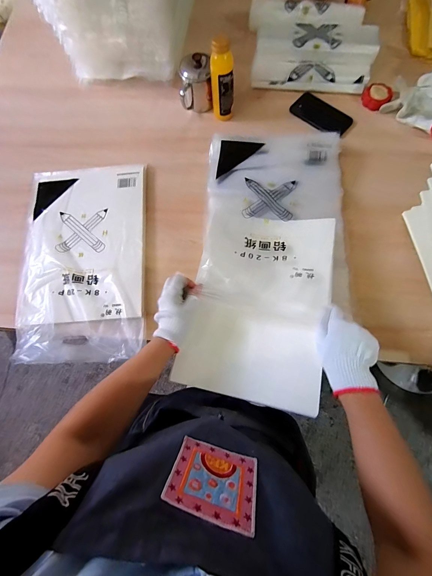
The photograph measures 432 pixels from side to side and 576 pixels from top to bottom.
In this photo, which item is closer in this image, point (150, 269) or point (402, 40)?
point (150, 269)

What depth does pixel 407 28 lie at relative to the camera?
0.748 m

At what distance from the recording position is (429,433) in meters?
1.204

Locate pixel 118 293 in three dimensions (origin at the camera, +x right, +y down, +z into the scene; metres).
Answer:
(-0.205, 0.011, 0.590)

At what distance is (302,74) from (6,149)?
78.3 cm

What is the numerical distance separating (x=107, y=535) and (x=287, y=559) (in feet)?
0.442

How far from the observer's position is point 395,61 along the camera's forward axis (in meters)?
0.736

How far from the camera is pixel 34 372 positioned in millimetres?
1315

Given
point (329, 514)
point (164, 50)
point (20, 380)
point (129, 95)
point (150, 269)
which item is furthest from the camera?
point (20, 380)

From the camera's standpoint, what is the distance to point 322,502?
1160 mm

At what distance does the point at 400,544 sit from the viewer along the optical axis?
0.302 m

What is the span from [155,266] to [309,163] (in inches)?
16.32

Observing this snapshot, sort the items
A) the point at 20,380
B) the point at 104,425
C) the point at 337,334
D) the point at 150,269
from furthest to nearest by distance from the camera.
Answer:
the point at 20,380
the point at 150,269
the point at 337,334
the point at 104,425

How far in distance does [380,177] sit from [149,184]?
1.777 feet

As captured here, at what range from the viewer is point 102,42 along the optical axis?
68.0cm

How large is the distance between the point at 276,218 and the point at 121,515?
54.3 cm

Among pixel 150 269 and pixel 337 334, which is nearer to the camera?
pixel 337 334

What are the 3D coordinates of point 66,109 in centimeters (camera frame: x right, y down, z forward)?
(-41.0, -49.1, 77.1)

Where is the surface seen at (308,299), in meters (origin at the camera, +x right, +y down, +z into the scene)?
(0.164, 0.020, 0.501)

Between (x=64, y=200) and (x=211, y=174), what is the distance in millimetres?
350

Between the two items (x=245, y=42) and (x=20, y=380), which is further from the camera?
(x=20, y=380)

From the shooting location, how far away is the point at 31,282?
1.986 ft

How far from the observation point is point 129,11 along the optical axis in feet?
2.049
